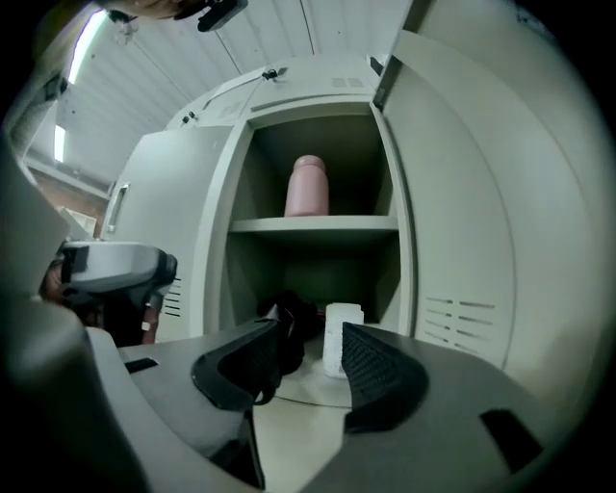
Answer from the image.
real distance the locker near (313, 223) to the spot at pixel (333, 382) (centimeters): 21
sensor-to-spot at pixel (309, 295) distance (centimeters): 54
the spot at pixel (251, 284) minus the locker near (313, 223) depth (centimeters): 12
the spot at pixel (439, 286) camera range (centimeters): 10
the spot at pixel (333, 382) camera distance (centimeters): 12
